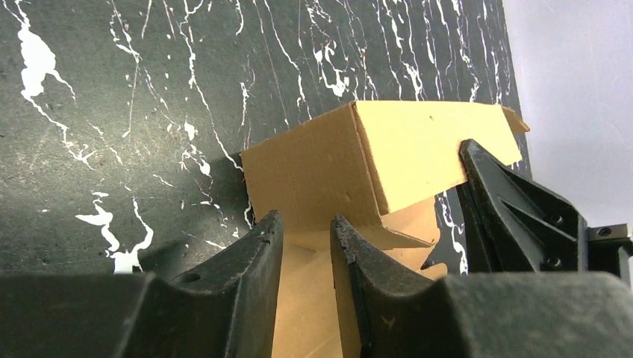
1. ok so point (521, 18) and point (450, 56), which one is further away from the camera in this shot
Return JSON.
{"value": "point (521, 18)"}
2. ok so point (156, 34) and point (281, 334), which one is further away from the camera in this shot
Return JSON.
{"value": "point (281, 334)"}
3. ok so point (361, 309) and point (276, 181), which one is further away from the camera in this shot
Return JSON.
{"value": "point (276, 181)"}
4. Tell me the distance from the camera to point (175, 107). [mm] Roughly is fine. Return JSON.
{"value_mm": 171}
5. Estimate how far point (521, 18) lies from point (276, 181) in the physical scene. [mm] Roughly is fine. Return JSON.
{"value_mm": 683}
